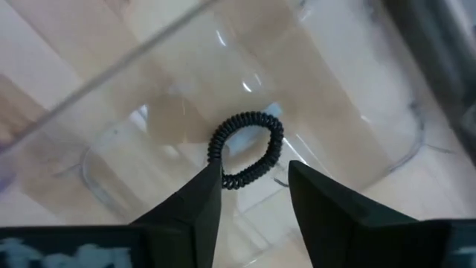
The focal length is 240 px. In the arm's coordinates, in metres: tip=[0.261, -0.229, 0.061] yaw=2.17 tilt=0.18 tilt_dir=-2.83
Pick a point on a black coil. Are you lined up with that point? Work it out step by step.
Black coil: at (245, 149)
Where the gripper would land: (246, 139)
Offset right in the picture ≈ -0.001 m
Offset up in the picture ≈ -0.008 m
Picture right, in the arm's axes = (cos(yaw), sin(yaw)) = (cos(2.17), sin(2.17)) = (-0.564, 0.826)
Picture up, in the arm's axes = (-sin(yaw), cos(yaw)) = (-0.826, -0.564)
Move = offset right × picture right + offset up × picture up = -0.001 × (-0.564, 0.826) + (-0.008) × (-0.826, -0.564) = (0.007, 0.004) m
Goal = tip + move = (0.261, -0.229) + (0.007, 0.004) = (0.268, -0.225) m
Length of the move = √(0.007² + 0.004²) = 0.008 m
Lined up (within 0.02 m)? 0.008 < 0.02, so yes
